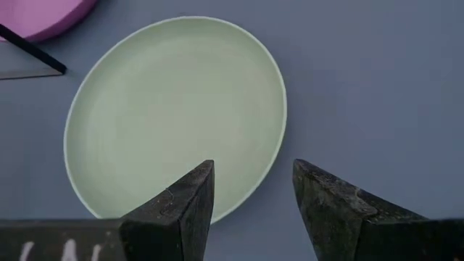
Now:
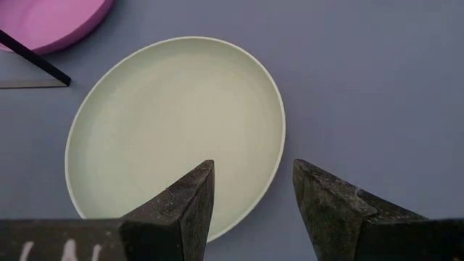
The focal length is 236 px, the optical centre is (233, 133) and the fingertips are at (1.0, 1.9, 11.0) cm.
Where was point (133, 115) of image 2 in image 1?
[130, 103]
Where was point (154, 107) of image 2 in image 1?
[151, 94]
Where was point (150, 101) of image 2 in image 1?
[147, 87]
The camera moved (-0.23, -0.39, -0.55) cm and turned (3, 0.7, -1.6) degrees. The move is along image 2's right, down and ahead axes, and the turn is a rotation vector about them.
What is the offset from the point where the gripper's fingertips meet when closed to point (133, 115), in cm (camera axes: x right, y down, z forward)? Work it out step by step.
Match in image 1: (130, 103)
Lens distortion: small
Without the rotation = (130, 103) rotated by (-3, -0.7, 1.6) degrees = (128, 112)
Disparity in x = 128 - 133 = -5 px, too small to triangulate
Depth ~ 23.8 cm
Right of the camera = (x - centre x) * depth / focal length = (133 - 233) * 23.8 / 236 = -10.1 cm
Down from the camera = (y - centre y) * depth / focal length = (115 - 133) * 23.8 / 236 = -1.8 cm
Offset = (right, down, depth) - fingertips = (-10.1, -1.8, 23.8) - (1.0, 1.9, 11.0) = (-11.1, -3.7, 12.8) cm
If I closed now, would that point be between the fingertips? no
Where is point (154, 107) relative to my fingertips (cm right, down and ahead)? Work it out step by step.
Match in image 1: (151, 94)
Lens distortion: small
Without the rotation = (151, 94) rotated by (-3, -0.7, 1.6) degrees = (149, 104)
Disparity in x = 149 - 154 = -5 px, too small to triangulate
Depth ~ 23.9 cm
Right of the camera = (x - centre x) * depth / focal length = (154 - 233) * 23.9 / 236 = -8.0 cm
Down from the camera = (y - centre y) * depth / focal length = (107 - 133) * 23.9 / 236 = -2.6 cm
Offset = (right, down, depth) - fingertips = (-8.0, -2.6, 23.9) - (1.0, 1.9, 11.0) = (-9.0, -4.5, 12.9) cm
If I closed now, would that point be between the fingertips? no
